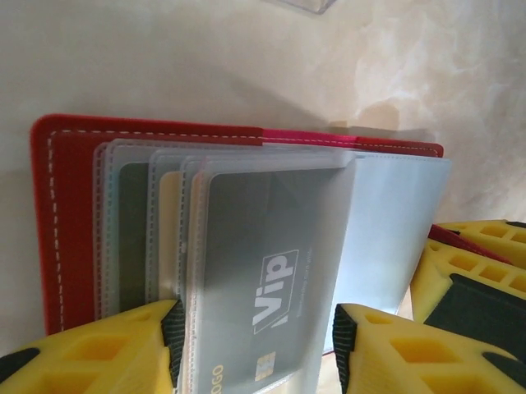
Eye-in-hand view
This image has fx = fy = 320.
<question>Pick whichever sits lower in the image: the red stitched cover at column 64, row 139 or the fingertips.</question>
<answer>The fingertips</answer>
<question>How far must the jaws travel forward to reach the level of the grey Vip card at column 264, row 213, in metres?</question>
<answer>About 0.012 m</answer>
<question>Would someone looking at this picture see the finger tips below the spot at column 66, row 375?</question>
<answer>No</answer>
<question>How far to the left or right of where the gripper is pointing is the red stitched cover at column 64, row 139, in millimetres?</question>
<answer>44 mm left</answer>
